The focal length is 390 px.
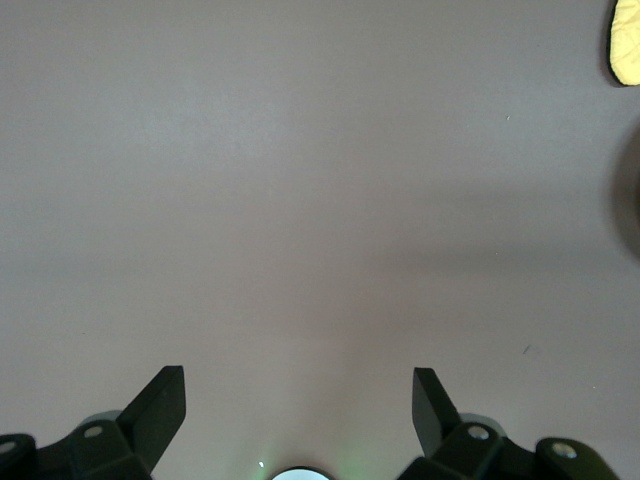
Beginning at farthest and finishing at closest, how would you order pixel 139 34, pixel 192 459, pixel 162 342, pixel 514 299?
1. pixel 192 459
2. pixel 162 342
3. pixel 514 299
4. pixel 139 34

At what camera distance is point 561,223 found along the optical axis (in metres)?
0.60

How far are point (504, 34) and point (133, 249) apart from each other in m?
0.65

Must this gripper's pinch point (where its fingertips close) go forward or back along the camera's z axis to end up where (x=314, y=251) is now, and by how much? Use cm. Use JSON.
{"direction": "forward", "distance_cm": 45.8}

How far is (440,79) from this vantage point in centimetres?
55.6

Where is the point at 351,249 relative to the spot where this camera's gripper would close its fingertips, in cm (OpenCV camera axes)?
(5.5, -5.4, 45.4)

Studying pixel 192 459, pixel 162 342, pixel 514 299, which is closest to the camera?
pixel 514 299

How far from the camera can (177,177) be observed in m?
0.60

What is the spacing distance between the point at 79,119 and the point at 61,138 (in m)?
0.04

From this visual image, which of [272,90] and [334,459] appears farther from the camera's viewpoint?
[334,459]

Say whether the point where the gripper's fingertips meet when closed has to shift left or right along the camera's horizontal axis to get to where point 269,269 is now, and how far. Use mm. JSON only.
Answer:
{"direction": "left", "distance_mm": 77}

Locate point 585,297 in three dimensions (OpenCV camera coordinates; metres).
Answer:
(0.425, 0.086, 0.622)

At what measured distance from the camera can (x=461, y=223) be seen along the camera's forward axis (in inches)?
23.73

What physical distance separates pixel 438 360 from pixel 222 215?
1.423ft

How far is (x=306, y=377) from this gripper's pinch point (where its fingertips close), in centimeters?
53.9

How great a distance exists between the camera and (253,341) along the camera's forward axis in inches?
26.14

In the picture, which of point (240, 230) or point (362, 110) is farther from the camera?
point (240, 230)

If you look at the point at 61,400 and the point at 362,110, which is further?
the point at 61,400

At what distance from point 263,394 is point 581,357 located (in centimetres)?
54.8

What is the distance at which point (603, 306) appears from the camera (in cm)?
62.4

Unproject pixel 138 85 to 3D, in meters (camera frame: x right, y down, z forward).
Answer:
(-0.277, -0.238, 0.576)

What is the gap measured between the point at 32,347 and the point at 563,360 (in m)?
0.93

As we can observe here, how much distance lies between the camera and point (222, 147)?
59.1 cm

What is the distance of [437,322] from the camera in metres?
0.64

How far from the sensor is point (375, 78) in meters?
0.56

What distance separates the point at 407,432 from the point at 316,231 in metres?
0.40

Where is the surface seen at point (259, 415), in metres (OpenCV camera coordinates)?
(-0.115, 0.309, 0.697)
